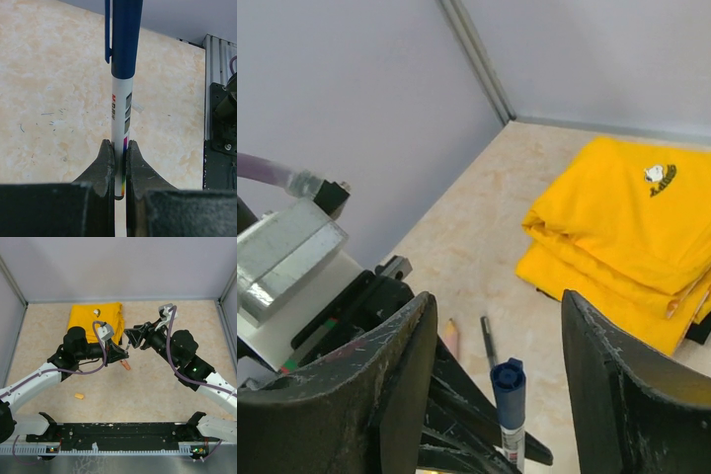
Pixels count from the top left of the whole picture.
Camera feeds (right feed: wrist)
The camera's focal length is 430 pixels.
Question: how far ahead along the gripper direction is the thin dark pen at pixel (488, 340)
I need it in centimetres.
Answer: 18.9 centimetres more.

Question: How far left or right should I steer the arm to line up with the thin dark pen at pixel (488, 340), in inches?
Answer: 1.0 inches left, approximately.

